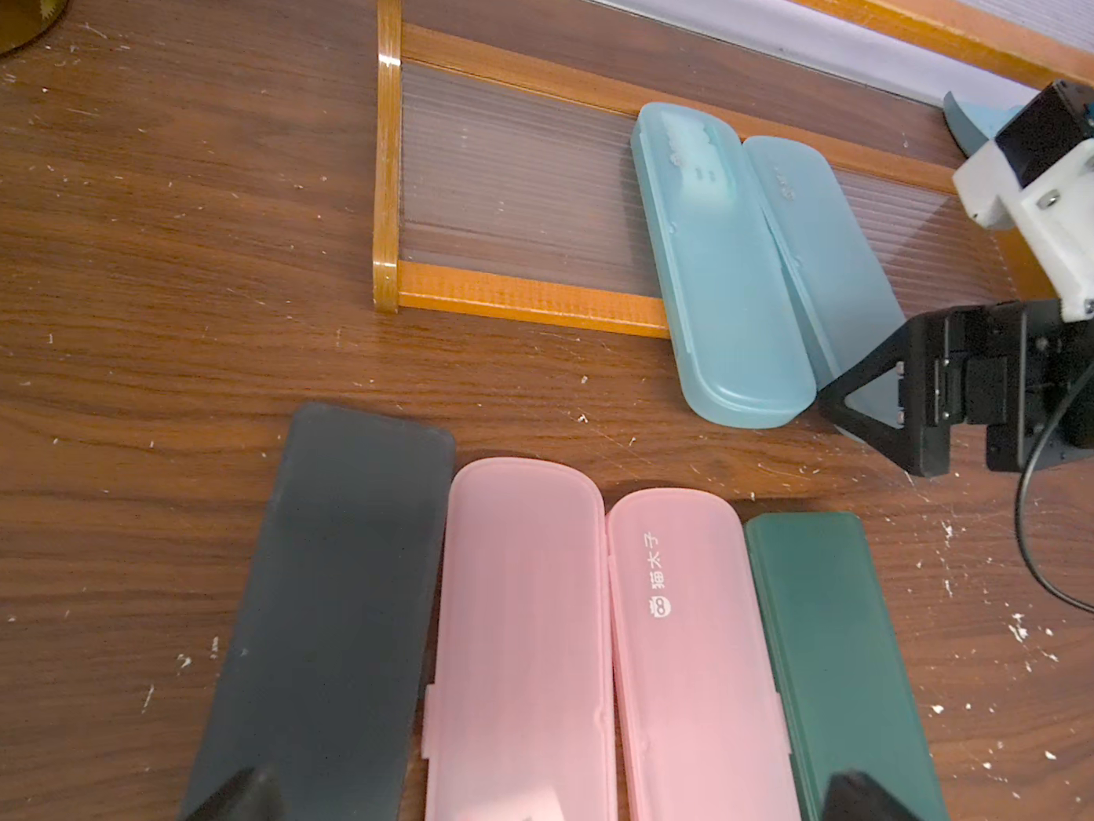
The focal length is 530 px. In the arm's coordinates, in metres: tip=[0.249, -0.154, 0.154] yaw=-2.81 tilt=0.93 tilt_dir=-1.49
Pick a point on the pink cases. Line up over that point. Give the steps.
Pink cases: at (515, 625)
Where the gripper would land: (469, 753)
Offset right in the image ≈ 0.016 m
Offset up in the image ≈ 0.045 m
Image right, in the arm's axes = (cos(yaw), sin(yaw)) = (cos(-2.81), sin(-2.81)) = (-0.946, -0.326)
Image up, in the arm's axes = (-sin(yaw), cos(yaw)) = (0.326, -0.946)
Move = offset right * image right + offset up * image up = 0.016 * (-0.946, -0.326) + 0.045 * (0.326, -0.946) = (0.000, -0.048) m
Goal = tip + move = (0.249, -0.154) + (0.000, -0.048) = (0.249, -0.202) m
Distance to move = sqrt(0.000^2 + (-0.048)^2) = 0.048 m
Lined up before the move (within 0.02 m)? 0.048 >= 0.02, so no
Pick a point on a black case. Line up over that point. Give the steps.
Black case: at (338, 625)
Where the gripper would land: (469, 753)
Offset right in the image ≈ -0.052 m
Offset up in the image ≈ 0.041 m
Image right, in the arm's axes = (cos(yaw), sin(yaw)) = (cos(-2.81), sin(-2.81)) = (-0.946, -0.326)
Image up, in the arm's axes = (-sin(yaw), cos(yaw)) = (0.326, -0.946)
Move = offset right * image right + offset up * image up = -0.052 * (-0.946, -0.326) + 0.041 * (0.326, -0.946) = (0.063, -0.022) m
Goal = tip + move = (0.249, -0.154) + (0.063, -0.022) = (0.312, -0.176) m
Distance to move = sqrt(0.063^2 + (-0.022)^2) = 0.067 m
Lined up before the move (within 0.02 m)? 0.067 >= 0.02, so no
